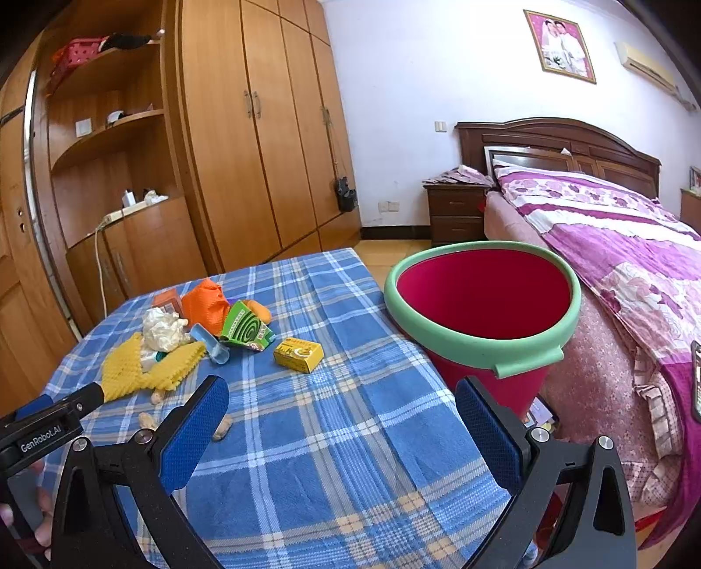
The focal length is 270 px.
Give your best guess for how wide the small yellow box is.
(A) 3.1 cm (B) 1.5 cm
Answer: (A)
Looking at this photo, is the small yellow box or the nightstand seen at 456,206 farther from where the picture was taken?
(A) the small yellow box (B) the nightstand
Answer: (B)
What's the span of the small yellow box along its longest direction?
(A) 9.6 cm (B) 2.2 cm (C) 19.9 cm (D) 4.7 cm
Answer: (D)
